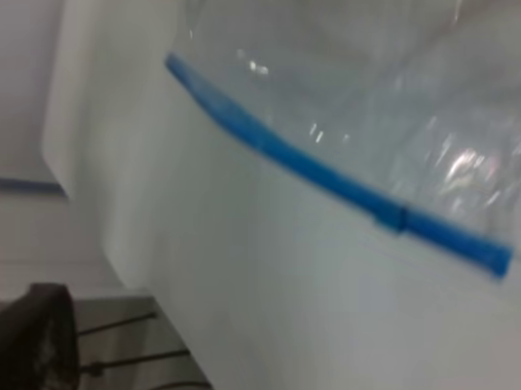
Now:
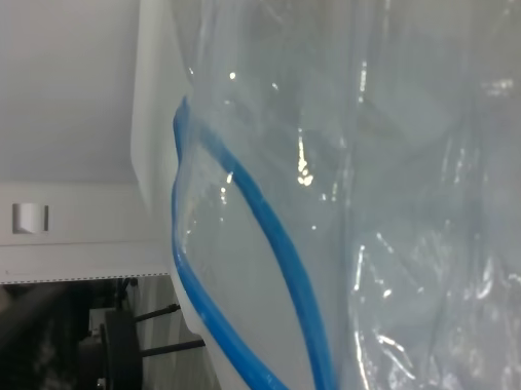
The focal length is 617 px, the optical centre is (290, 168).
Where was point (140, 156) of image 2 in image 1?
[58, 154]
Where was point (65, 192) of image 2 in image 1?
out of view
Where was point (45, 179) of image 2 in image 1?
out of view
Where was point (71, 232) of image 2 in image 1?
out of view
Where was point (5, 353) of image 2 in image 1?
on the gripper
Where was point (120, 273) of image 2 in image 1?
out of view
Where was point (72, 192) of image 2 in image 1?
out of view
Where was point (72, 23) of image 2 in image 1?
out of view
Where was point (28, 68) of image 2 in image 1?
out of view
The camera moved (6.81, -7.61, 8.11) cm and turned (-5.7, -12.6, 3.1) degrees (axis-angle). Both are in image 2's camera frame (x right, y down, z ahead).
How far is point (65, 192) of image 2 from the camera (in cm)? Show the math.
Same point in image 1: out of view, so can't triangulate
Depth by eye ≈ 152.5 cm
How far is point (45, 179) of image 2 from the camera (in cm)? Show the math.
Same point in image 1: out of view, so can't triangulate
Depth by eye ≈ 97.8 cm
